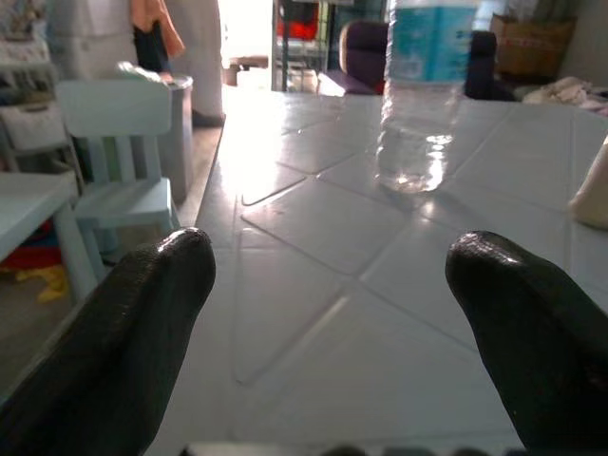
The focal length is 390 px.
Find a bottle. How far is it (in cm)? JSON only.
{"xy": [429, 30], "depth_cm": 28.9}
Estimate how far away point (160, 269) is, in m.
0.074
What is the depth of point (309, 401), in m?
0.156
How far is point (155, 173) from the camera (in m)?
1.330
